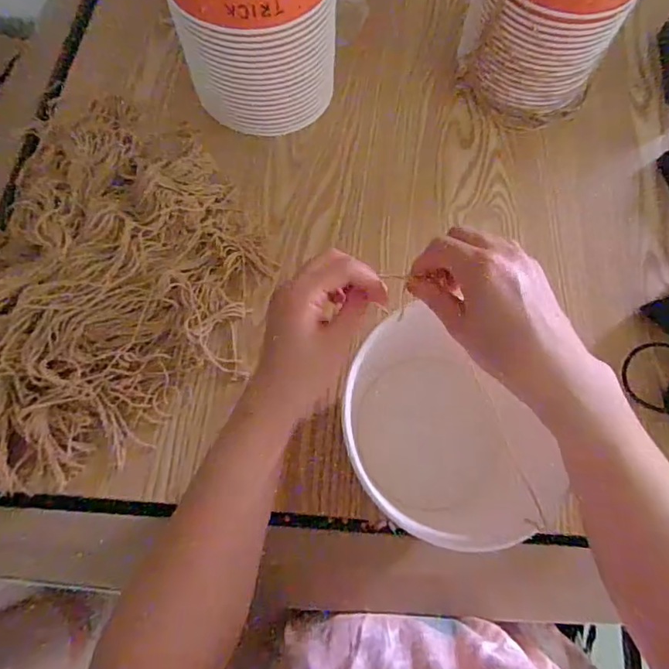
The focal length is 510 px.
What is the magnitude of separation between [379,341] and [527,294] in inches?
8.03

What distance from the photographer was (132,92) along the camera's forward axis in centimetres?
57.9

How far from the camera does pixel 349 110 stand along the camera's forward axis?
574 mm

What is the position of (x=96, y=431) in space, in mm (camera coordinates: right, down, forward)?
(-206, 79, 469)

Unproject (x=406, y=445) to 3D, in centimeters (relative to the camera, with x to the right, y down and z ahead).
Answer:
(6.5, 9.5, 47.5)

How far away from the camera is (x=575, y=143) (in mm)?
570

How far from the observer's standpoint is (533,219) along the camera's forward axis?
0.543 m

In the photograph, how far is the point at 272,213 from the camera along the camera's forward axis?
53.7 cm

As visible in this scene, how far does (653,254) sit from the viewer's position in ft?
1.745

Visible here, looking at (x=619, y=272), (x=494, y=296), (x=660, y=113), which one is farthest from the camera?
(x=660, y=113)

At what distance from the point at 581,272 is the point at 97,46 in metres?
0.631

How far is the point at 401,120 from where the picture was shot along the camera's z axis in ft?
1.883

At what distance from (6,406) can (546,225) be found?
54.3cm

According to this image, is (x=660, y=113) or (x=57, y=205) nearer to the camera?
(x=57, y=205)

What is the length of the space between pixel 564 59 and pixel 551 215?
0.168 m

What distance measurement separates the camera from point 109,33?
0.598 metres

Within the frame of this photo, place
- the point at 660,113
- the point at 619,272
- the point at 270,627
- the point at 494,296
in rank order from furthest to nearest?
the point at 660,113 > the point at 619,272 > the point at 270,627 > the point at 494,296

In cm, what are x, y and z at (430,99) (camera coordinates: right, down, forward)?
(11.7, -28.9, 58.1)

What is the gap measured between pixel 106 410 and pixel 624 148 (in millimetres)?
626

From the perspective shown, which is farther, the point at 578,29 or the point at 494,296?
the point at 578,29

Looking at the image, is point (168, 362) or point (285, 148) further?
point (285, 148)

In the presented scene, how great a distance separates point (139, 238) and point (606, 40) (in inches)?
20.85

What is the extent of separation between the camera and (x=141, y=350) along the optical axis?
1.561ft
